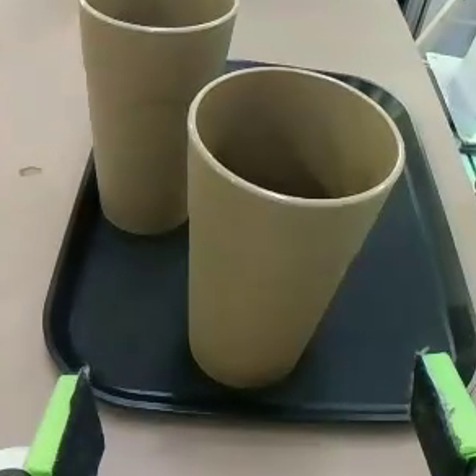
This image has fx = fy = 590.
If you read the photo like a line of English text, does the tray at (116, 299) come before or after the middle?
Before.
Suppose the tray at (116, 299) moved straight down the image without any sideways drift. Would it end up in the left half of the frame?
Yes.
